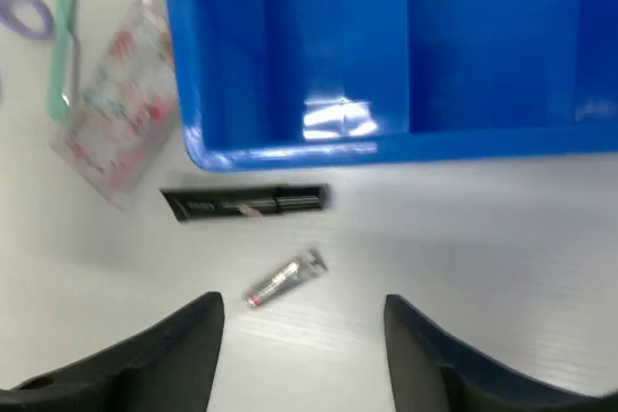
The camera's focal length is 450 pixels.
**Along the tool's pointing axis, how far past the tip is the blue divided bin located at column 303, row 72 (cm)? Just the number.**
15.2

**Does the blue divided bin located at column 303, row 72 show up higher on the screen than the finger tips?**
yes

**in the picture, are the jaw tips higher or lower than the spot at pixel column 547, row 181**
lower

